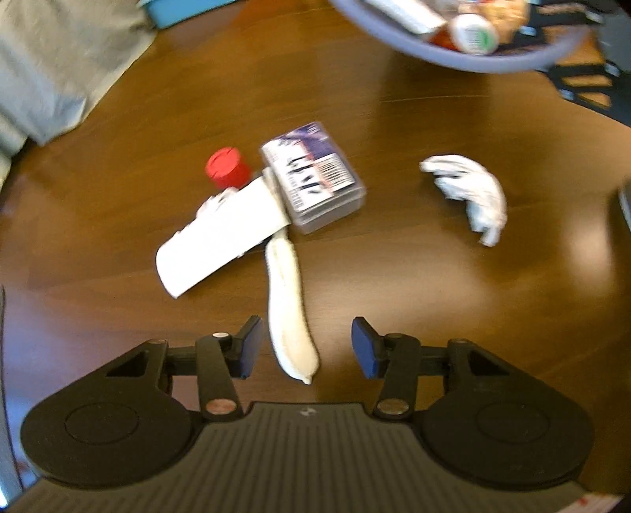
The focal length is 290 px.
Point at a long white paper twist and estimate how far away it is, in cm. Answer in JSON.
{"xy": [285, 308], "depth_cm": 19.0}
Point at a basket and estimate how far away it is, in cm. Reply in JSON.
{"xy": [453, 55], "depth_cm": 13.8}
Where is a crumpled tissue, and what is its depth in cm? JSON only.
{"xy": [469, 193], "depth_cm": 17.3}
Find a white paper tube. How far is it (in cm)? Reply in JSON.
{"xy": [221, 236], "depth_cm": 20.7}
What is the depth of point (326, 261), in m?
0.205
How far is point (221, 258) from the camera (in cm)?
20.8
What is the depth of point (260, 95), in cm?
26.9
